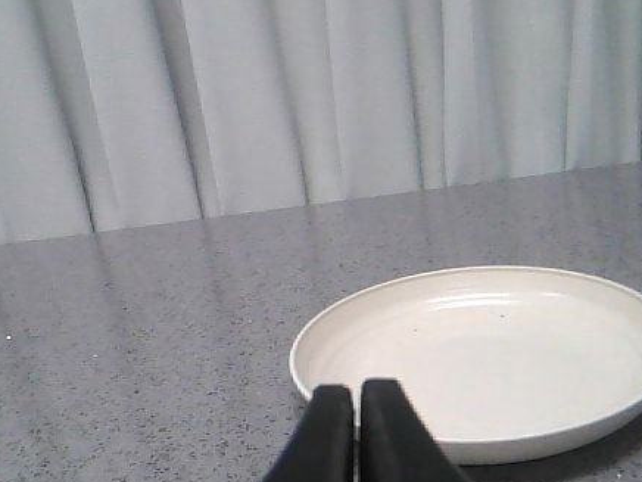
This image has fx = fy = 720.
If the camera had to dodge the white plate located at <521, 363>, which way should it dodge, right or left? left
In the picture, is moving to the white plate located at <521, 363> from the centre a move away from or towards the right edge? towards
